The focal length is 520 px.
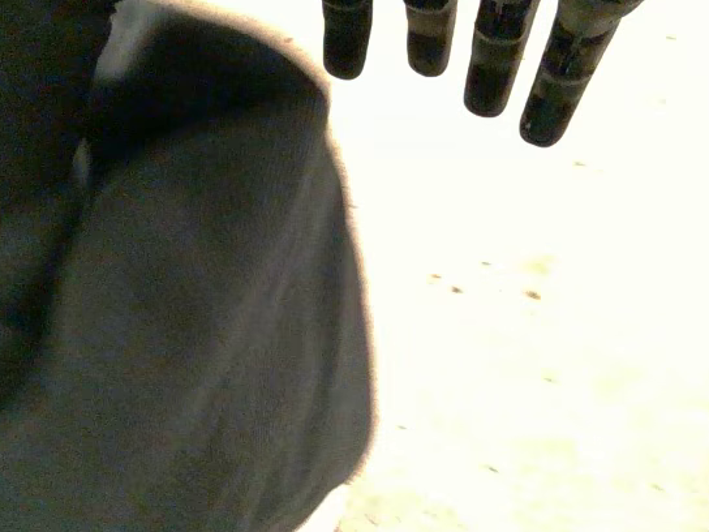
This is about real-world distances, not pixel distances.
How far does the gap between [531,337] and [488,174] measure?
0.17 meters

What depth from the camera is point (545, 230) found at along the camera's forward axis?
1.699 ft

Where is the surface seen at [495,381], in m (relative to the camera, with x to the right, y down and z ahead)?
(0.133, 0.109, 0.495)

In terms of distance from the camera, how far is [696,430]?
0.47 metres

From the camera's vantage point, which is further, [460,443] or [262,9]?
[262,9]

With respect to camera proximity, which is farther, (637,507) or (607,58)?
(607,58)

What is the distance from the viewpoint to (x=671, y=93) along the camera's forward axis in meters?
0.53

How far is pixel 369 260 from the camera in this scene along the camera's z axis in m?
0.53

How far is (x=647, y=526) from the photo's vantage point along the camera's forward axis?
46.0cm

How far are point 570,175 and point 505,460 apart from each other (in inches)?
11.24

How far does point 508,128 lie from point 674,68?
17.7cm

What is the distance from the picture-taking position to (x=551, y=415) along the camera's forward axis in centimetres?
48.4

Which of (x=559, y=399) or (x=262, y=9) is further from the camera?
(x=262, y=9)

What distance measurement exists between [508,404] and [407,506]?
0.13 metres

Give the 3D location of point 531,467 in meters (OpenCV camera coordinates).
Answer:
(0.161, 0.184, 0.477)

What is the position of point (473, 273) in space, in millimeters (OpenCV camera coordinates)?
(117, 7, 516)

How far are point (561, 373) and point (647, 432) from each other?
0.09m

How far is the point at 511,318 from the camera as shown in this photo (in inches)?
19.86

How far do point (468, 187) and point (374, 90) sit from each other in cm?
15.0

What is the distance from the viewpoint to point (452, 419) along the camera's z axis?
0.49 m

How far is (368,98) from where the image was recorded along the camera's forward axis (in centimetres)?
56.4
